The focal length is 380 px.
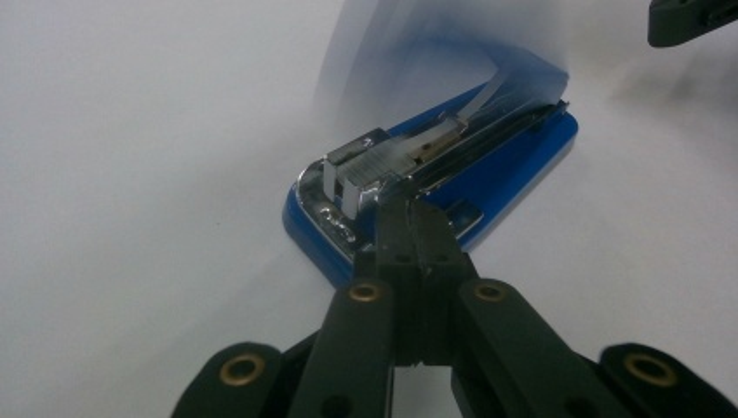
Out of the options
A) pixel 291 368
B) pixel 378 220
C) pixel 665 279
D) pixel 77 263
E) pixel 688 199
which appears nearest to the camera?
pixel 291 368

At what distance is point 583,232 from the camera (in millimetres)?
148

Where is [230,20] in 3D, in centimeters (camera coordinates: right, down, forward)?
(-7.8, -10.7, 21.2)

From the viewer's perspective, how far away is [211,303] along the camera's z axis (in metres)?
0.115

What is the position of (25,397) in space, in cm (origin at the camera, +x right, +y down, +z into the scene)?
(-8.8, 4.8, 9.6)

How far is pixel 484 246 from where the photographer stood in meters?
0.139

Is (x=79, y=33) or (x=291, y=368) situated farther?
(x=79, y=33)

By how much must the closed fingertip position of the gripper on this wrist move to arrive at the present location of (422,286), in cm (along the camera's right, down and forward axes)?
(0.1, 0.8, -3.8)

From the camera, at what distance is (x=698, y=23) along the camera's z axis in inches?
6.99

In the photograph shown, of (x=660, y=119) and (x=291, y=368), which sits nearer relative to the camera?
(x=291, y=368)

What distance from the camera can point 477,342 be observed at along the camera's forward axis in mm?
61

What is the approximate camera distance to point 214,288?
0.389 feet

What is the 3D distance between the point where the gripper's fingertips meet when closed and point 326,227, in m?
0.023

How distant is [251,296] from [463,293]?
0.243ft

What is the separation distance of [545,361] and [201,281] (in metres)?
0.102

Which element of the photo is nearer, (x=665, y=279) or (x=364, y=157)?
(x=364, y=157)

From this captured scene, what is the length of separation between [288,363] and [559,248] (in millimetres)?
118

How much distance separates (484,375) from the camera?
0.062 metres

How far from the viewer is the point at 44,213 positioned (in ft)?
0.418

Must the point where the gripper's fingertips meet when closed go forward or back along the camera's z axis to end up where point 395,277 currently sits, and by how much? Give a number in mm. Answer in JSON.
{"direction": "back", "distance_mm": 37}

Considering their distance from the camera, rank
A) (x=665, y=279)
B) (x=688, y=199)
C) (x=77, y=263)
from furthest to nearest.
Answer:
(x=688, y=199)
(x=665, y=279)
(x=77, y=263)

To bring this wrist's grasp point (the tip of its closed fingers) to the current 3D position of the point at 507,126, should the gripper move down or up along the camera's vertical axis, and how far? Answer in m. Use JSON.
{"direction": "up", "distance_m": 0.039}

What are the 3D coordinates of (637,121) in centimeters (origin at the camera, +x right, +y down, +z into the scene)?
(14.1, -4.6, 19.7)

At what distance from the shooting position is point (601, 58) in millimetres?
231

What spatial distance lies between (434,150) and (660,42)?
0.519 feet

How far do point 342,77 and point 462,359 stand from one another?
0.157 meters

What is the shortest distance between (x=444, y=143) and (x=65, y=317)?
12.4 centimetres
